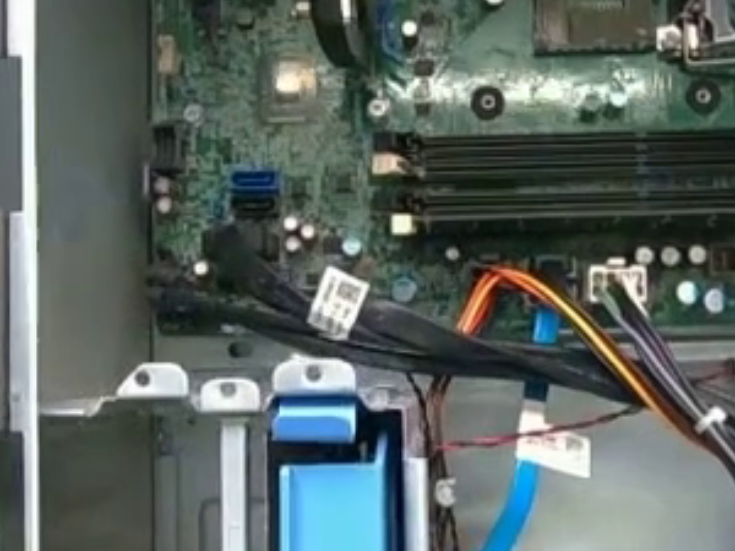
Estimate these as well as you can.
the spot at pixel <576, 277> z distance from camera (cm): 33
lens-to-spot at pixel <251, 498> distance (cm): 21
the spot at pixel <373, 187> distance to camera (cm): 34
